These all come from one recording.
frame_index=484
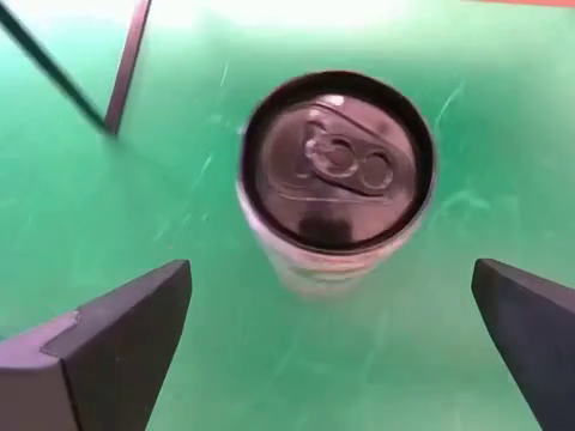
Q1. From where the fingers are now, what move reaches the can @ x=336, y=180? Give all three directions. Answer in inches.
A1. 0.1 inches to the left, 1.1 inches up and 0.2 inches forward, gripper frame.

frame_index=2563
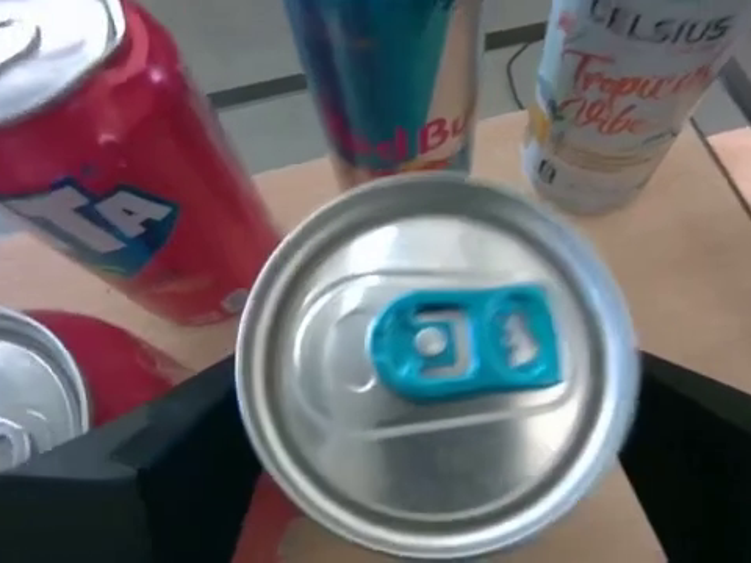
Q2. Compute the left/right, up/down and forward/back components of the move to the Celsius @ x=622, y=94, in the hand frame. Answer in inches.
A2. Estimate: 2.3 inches to the right, 2.2 inches up and 2.9 inches forward.

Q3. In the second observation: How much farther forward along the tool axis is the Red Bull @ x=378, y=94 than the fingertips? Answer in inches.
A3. 1.8 inches from the fingertips.

